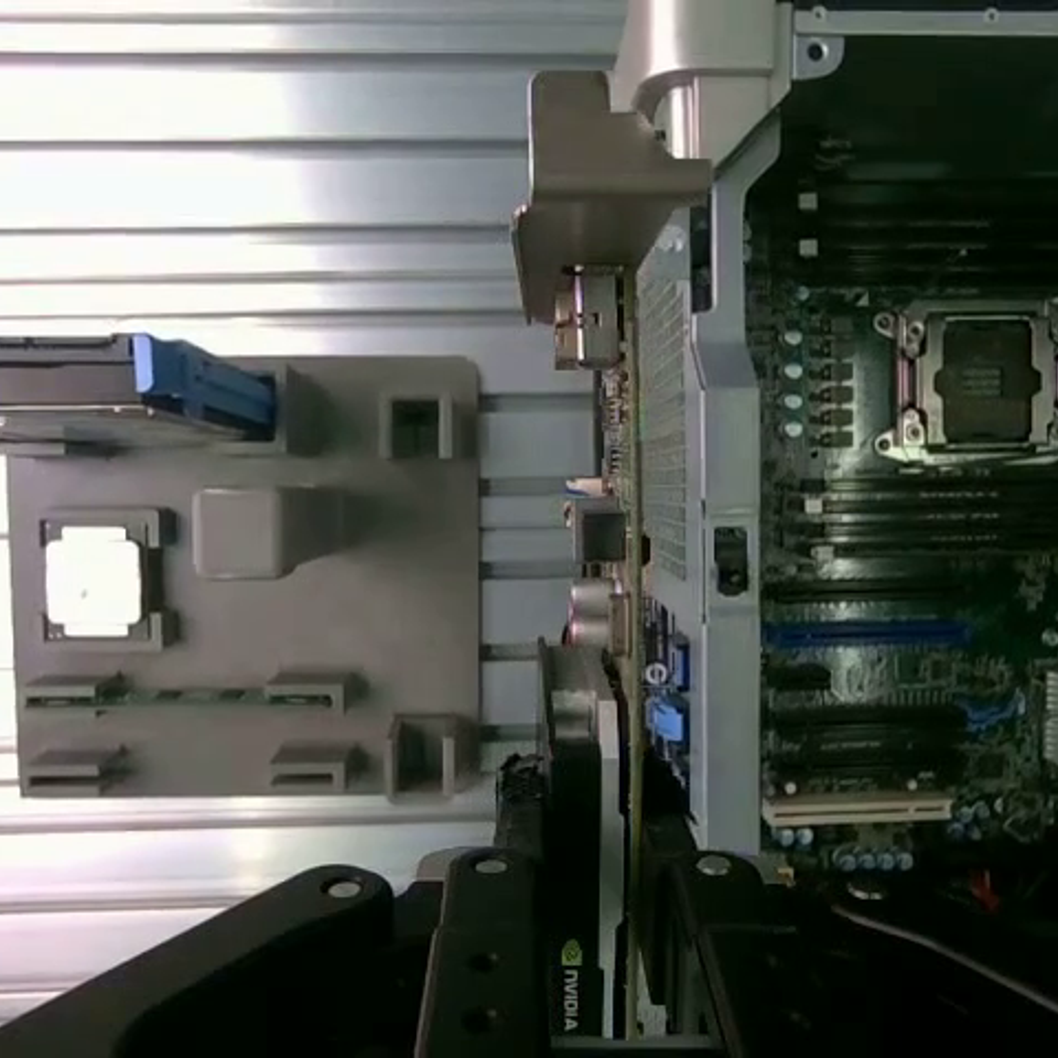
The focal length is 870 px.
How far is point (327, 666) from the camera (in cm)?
41.0
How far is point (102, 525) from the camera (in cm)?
39.0
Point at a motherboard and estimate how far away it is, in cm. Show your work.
Position in the image: (1006, 373)
Endpoints: (1000, 188), (1000, 840)
Apparent size = 840 − 188 = 652 px
Real size ≈ 30.6 cm
Distance from the camera = focal length × real size ÷ apparent size = 870 × 30.6 ÷ 652 = 40.8 cm
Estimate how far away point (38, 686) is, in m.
0.379
